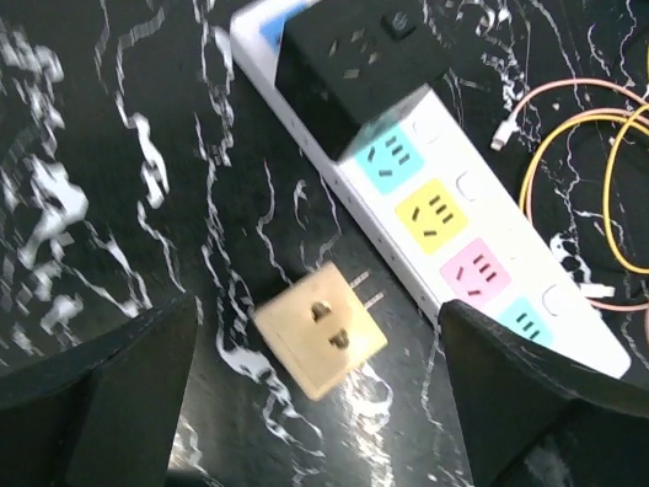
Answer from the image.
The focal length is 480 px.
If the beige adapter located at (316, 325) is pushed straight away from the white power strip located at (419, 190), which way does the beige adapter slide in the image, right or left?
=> Left
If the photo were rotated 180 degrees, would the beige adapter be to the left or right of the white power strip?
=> Right
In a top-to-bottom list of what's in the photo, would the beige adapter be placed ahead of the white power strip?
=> No
